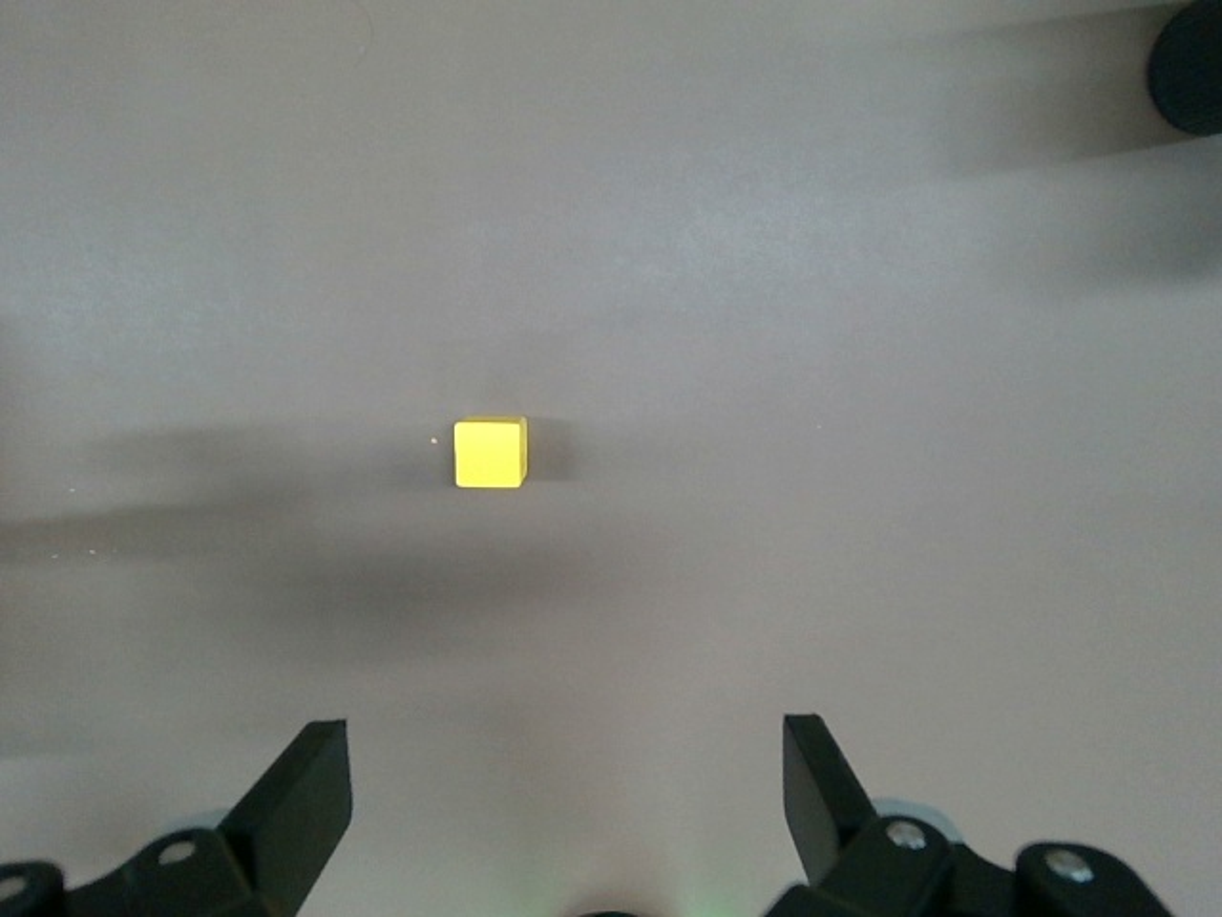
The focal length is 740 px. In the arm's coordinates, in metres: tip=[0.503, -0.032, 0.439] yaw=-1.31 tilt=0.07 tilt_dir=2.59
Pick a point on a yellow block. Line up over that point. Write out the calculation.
Yellow block: pixel (491, 453)
Spot straight below the gripper: (622, 448)
Gap right in the image ≈ -0.096 m
Gap up in the image ≈ 0.004 m
Image right, in the arm's axes = (cos(yaw), sin(yaw)) = (cos(-1.31), sin(-1.31)) = (0.258, -0.966)
Image up, in the arm's axes = (-sin(yaw), cos(yaw)) = (0.966, 0.258)
Move = gap right × image right + gap up × image up = -0.096 × (0.258, -0.966) + 0.004 × (0.966, 0.258) = (-0.021, 0.094) m
New position = tip + move = (0.503, -0.032) + (-0.021, 0.094) = (0.482, 0.062) m
Distance to move = √((-0.021)² + 0.094²) = 0.096 m
Lined up before moving (within 0.02 m)? 0.096 ≥ 0.02, so no
